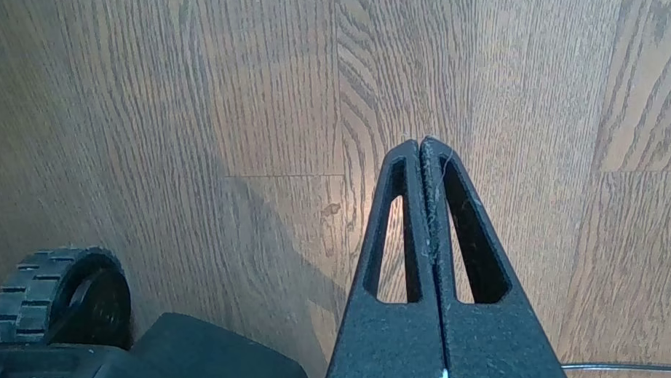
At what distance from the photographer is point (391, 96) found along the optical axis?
16.95 inches

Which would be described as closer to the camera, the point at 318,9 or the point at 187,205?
the point at 318,9

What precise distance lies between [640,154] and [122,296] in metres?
0.550

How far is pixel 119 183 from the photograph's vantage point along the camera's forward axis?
505mm

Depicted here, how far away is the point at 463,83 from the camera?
41.7 cm

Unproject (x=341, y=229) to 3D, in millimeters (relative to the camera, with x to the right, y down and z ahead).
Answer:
(7, 42, 499)

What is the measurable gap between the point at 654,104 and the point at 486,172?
166 mm

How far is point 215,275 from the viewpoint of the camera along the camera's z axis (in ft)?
1.781

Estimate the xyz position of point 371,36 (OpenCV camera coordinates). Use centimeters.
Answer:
(3.2, -13.4, 41.0)

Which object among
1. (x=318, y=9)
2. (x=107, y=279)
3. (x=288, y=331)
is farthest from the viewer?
(x=288, y=331)

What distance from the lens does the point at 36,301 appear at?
0.438 m

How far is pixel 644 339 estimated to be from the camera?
1.701 feet

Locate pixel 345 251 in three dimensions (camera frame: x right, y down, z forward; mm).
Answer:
(11, 68, 511)

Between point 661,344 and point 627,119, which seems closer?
point 627,119

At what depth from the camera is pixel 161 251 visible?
53.6 cm

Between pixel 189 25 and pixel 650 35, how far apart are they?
40.5cm

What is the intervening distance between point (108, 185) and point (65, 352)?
18.7cm

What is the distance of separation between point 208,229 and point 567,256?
1.260 ft

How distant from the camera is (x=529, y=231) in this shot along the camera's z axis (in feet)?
1.551

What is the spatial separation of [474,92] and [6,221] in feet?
1.663

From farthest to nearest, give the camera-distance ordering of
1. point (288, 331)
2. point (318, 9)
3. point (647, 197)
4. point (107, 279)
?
1. point (288, 331)
2. point (107, 279)
3. point (647, 197)
4. point (318, 9)

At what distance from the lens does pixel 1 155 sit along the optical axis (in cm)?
50.4

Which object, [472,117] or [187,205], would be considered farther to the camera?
[187,205]
